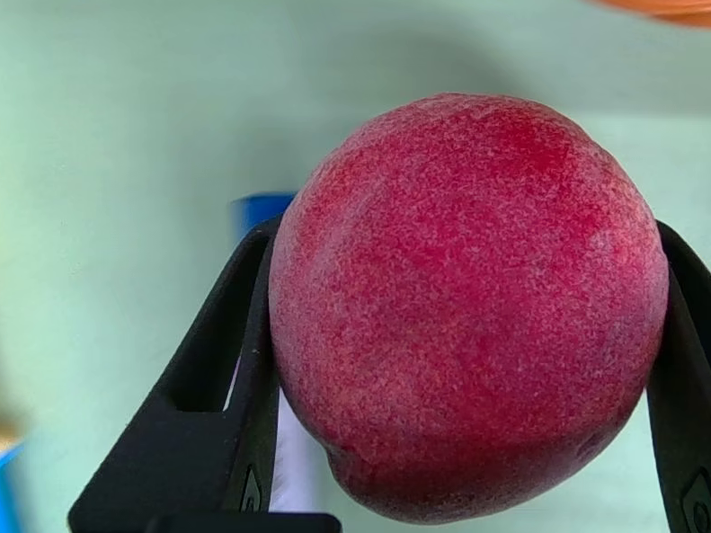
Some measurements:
- how far is the red fuzzy peach seen at (x=465, y=305) from the point at (x=688, y=86) in real life
Answer in a sentence.
- They're about 10.8 cm apart.
- distance from camera to the red fuzzy peach seen at (x=465, y=305)? Answer in a sentence.
- I'd estimate 8.5 cm.
- Tell me if the point at (x=526, y=37) is nearer to the camera than 9 cm. Write 1 for yes and 0 for no.
- 0
- What's the depth of the point at (x=337, y=73) in this frame? Answer in a sentence.
- The depth is 16.3 cm.
- How far are the point at (x=420, y=430) and the point at (x=424, y=121) from each other? Tell me briefly.
- Best guess: 4.9 cm.
- Which lies at the greater depth: the point at (x=420, y=430) or the point at (x=597, y=12)? Tell me briefly.
- Looks like the point at (x=597, y=12).
- Say which is nearer to the lens: the point at (x=19, y=278) or the point at (x=424, y=121). Answer in a sentence.
- I'd say the point at (x=424, y=121).
- Distance of the point at (x=688, y=86) from camera < 6 cm? Write 1 for yes and 0 for no.
- 0
